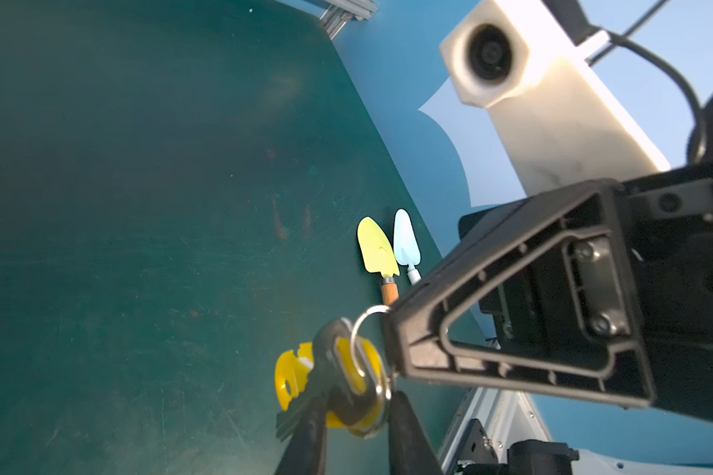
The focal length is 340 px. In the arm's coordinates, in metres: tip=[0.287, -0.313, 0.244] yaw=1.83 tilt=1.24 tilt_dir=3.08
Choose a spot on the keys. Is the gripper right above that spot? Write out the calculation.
Keys: pixel (337, 369)
Where the gripper would land: (354, 407)
Gap right in the picture ≈ -0.004 m
Gap up in the picture ≈ 0.009 m
Picture right, in the arm's axes = (cos(yaw), sin(yaw)) = (cos(1.83), sin(1.83)) = (-0.256, 0.967)
Picture up, in the arm's axes = (-sin(yaw), cos(yaw)) = (-0.967, -0.256)
Move = gap right × picture right + gap up × picture up = -0.004 × (-0.256, 0.967) + 0.009 × (-0.967, -0.256) = (-0.008, -0.006) m
Goal = tip + move = (0.287, -0.313) + (-0.008, -0.006) = (0.279, -0.319) m
Distance to move = √((-0.008)² + (-0.006)²) = 0.010 m
Lined up (within 0.02 m)? 0.010 < 0.02, so yes
